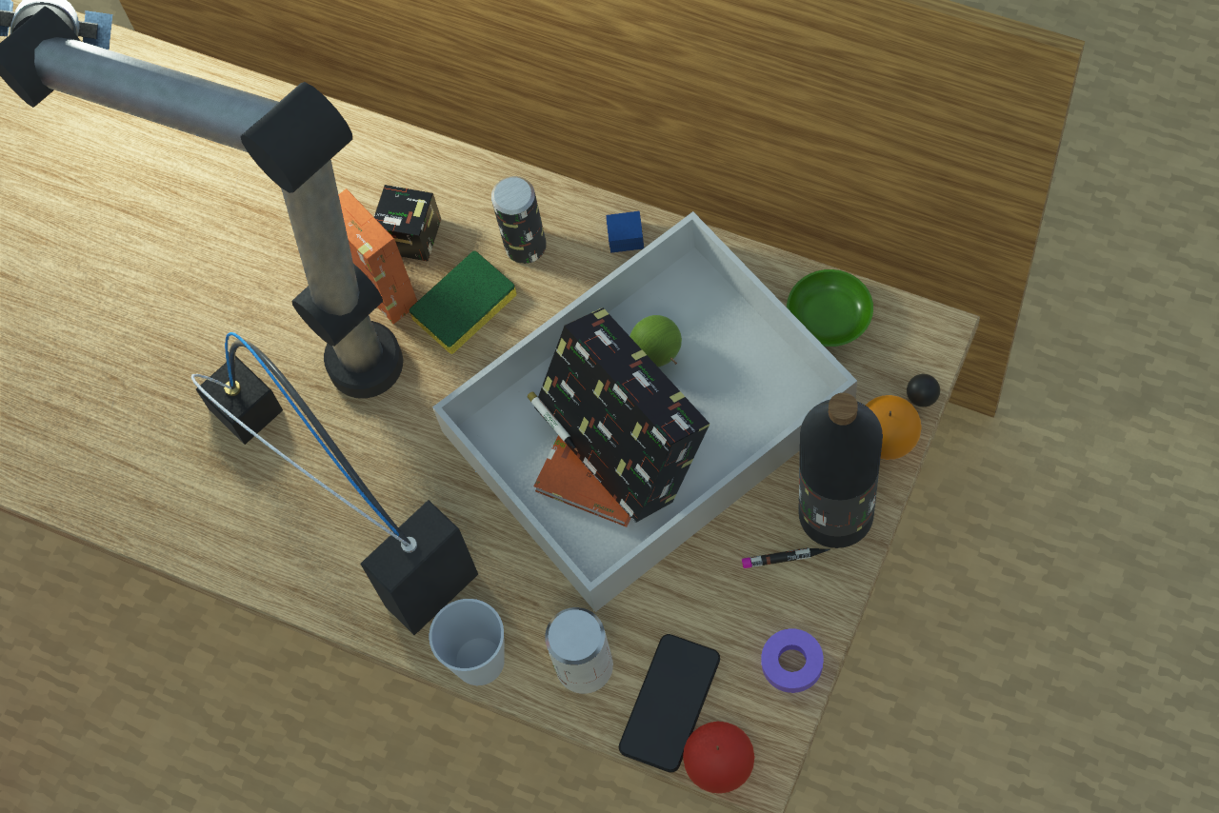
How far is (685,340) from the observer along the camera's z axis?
2454 millimetres

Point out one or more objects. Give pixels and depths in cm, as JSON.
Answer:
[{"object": "can", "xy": [579, 650], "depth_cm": 218.1}]

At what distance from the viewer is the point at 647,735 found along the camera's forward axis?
2.253 meters

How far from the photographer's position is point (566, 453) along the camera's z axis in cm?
238.7

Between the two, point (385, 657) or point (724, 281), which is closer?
point (385, 657)

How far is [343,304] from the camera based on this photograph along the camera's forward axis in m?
2.258

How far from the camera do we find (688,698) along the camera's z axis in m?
2.266

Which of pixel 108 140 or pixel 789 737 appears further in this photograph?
pixel 108 140

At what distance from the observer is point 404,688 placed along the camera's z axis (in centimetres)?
324.0

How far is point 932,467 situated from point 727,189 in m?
0.633

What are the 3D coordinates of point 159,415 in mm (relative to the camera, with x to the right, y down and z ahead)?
(-556, 11, 2474)

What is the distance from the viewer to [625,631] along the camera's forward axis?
91.05 inches

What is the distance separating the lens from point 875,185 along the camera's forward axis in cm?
283.0

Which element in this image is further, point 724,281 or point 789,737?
point 724,281

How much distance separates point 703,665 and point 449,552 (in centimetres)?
31.8

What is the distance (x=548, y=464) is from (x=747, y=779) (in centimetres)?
44.8

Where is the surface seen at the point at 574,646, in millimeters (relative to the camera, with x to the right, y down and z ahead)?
(-38, 262, 2183)

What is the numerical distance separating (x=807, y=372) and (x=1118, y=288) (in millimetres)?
1195
